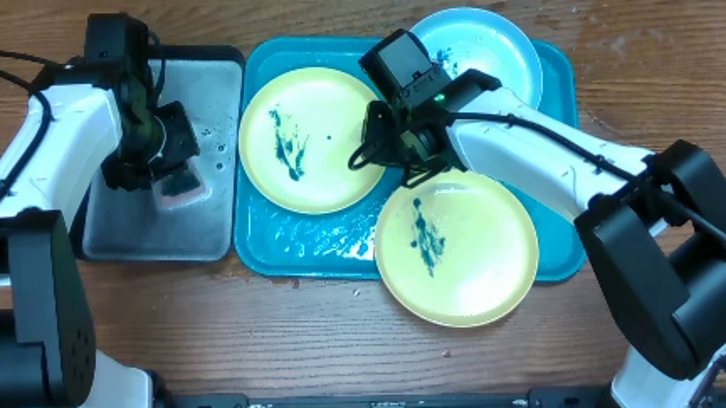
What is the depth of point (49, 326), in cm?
44.7
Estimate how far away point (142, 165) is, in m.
0.785
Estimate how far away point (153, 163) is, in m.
0.793
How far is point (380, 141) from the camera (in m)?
0.827
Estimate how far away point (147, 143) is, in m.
0.754
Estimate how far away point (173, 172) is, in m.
0.822
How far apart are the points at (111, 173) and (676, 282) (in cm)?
55.8
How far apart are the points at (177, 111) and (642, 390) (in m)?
0.514
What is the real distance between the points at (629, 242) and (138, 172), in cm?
51.2
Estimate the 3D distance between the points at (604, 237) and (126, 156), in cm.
47.0
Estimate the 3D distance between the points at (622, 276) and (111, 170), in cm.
53.4
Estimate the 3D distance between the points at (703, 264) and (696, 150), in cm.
7.2
